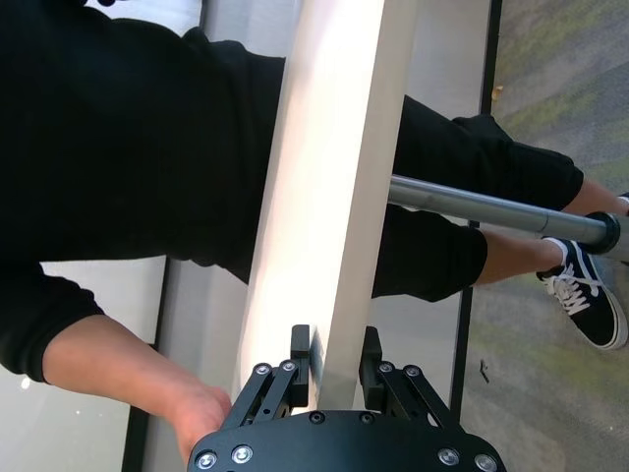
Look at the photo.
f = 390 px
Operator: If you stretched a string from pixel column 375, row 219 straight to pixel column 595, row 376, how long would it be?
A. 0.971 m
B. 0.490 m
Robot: A
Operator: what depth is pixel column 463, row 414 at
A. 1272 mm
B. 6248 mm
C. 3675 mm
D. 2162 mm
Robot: A
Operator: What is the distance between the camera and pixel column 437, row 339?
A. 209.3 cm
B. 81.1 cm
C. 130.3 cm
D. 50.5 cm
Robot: C
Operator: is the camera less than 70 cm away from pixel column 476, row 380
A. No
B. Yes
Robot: A
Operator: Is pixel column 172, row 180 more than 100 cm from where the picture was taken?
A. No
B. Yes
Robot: A
